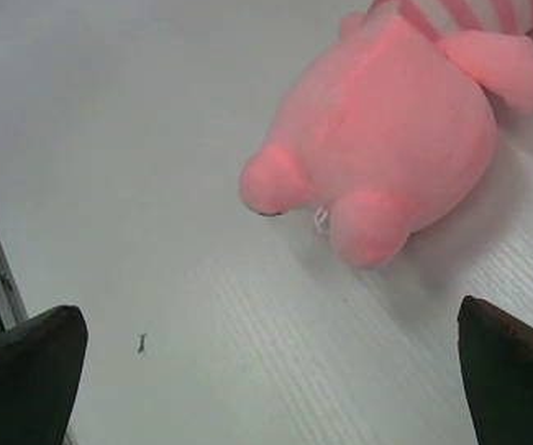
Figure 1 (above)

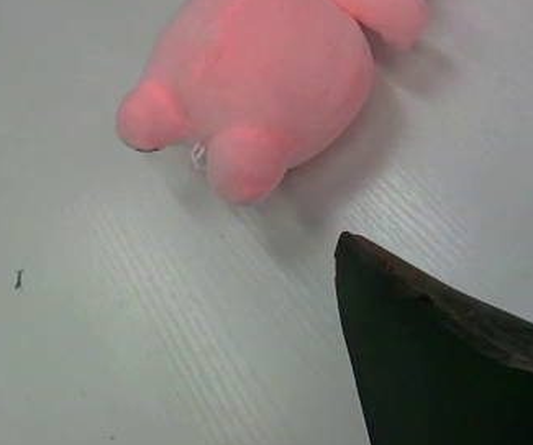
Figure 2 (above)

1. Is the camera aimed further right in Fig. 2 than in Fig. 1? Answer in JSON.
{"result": "yes"}
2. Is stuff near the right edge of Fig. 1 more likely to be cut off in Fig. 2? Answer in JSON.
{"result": "no"}
